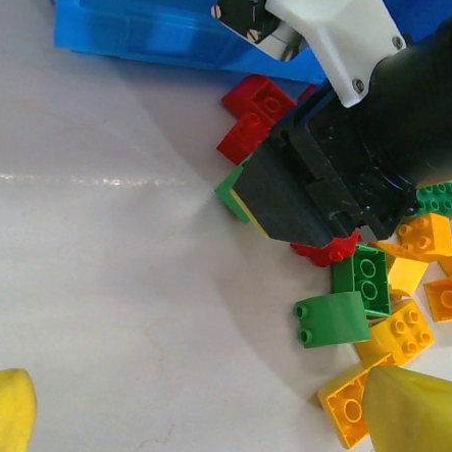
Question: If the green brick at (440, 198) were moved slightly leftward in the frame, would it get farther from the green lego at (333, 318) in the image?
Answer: no

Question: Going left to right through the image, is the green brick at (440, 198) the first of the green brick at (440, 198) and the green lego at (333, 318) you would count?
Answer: no

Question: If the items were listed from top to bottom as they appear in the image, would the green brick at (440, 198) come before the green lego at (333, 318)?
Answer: yes

